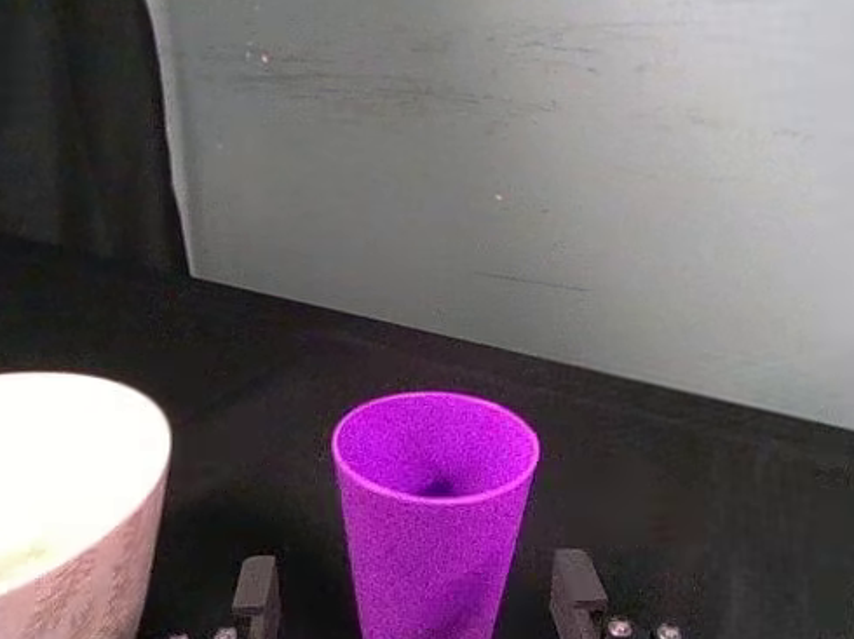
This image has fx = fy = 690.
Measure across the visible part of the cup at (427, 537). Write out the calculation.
Real size ≈ 5.3 cm
Endpoints: (344, 516), (511, 559)
Size in the image = √((511 − 344)² + (559 − 516)²) = 172 px
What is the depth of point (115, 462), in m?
0.256
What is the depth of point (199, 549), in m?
0.299
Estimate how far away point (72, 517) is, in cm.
27.1
